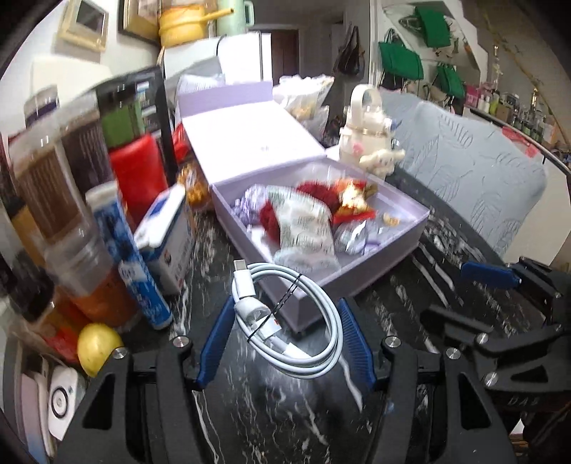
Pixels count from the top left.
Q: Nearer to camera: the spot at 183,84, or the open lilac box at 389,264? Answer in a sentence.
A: The spot at 183,84 and the open lilac box at 389,264 differ in depth, and the closer of them is the open lilac box at 389,264.
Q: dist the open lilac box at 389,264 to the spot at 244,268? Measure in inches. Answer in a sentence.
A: From the open lilac box at 389,264 to the spot at 244,268 it is 7.5 inches.
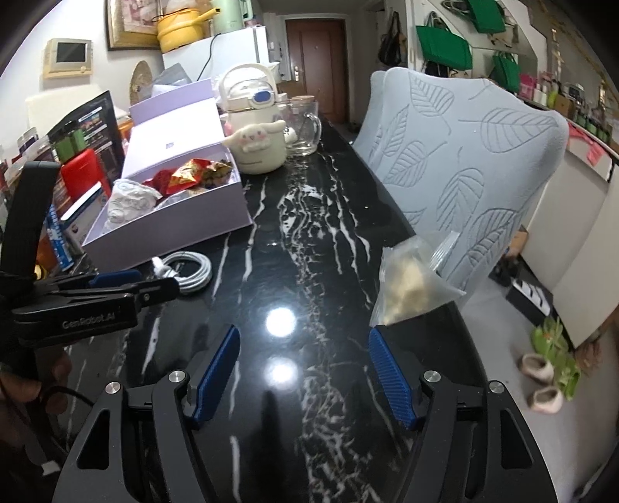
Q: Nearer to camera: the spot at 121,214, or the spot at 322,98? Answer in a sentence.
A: The spot at 121,214 and the spot at 322,98 differ in depth, and the closer of them is the spot at 121,214.
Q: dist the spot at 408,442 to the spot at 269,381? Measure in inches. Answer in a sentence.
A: From the spot at 408,442 to the spot at 269,381 it is 4.1 inches.
